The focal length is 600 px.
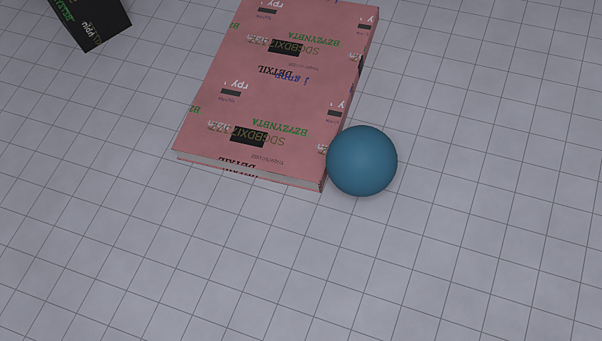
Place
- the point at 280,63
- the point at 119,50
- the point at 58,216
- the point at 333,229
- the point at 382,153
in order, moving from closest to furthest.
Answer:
the point at 382,153
the point at 333,229
the point at 58,216
the point at 280,63
the point at 119,50

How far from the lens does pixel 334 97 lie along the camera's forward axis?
0.648 m

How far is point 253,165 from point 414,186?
166 millimetres

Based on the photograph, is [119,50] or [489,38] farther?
[119,50]

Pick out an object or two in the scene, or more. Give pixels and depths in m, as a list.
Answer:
- ball (361, 160): 0.555 m
- book (279, 89): 0.661 m

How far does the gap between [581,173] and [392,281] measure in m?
0.221

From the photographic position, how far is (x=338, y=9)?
709 millimetres

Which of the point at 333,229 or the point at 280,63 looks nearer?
the point at 333,229

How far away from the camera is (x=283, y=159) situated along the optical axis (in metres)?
0.617

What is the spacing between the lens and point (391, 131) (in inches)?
25.40

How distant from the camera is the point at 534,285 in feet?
1.803

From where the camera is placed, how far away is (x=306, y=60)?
67.7cm

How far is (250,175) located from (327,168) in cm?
9.6

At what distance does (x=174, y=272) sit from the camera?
593mm

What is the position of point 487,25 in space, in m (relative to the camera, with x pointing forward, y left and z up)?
(0.702, -0.218, 0.170)

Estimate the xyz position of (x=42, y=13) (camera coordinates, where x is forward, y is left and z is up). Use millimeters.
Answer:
(789, 339, 205)

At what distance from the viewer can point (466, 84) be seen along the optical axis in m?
0.665

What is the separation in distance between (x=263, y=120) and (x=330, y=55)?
0.111 m
